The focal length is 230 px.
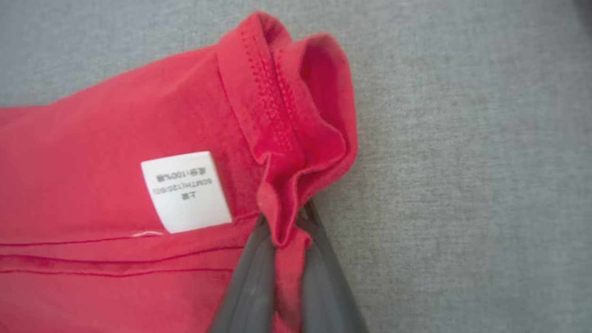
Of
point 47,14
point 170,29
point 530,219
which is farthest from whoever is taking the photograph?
point 47,14

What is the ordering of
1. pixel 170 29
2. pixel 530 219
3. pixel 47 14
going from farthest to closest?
pixel 47 14 > pixel 170 29 > pixel 530 219

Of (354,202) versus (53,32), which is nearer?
(354,202)

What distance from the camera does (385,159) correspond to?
9.2cm

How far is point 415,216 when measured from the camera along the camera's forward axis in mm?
87

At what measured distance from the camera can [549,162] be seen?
0.083 m

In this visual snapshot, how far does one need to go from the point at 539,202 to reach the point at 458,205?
0.098 feet

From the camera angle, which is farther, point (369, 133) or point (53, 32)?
point (53, 32)

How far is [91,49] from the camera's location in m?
0.125

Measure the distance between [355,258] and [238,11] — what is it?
0.125m

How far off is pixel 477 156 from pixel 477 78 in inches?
1.25

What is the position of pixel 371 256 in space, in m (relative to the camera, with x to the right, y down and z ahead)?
(0.030, 0.036, 0.088)

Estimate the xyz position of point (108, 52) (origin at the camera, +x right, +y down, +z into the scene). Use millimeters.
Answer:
(-99, -61, 122)

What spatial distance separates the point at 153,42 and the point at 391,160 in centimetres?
12.8

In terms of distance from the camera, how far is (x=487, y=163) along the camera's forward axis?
0.086m

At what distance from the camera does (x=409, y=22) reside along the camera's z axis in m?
0.100

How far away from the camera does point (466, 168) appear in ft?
0.286

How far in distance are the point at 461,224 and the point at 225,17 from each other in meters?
0.138

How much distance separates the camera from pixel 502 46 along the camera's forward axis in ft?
0.302

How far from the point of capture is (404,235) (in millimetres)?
87

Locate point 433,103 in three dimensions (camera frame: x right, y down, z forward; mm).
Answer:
(55, -25, 92)

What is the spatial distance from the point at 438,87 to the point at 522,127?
35mm
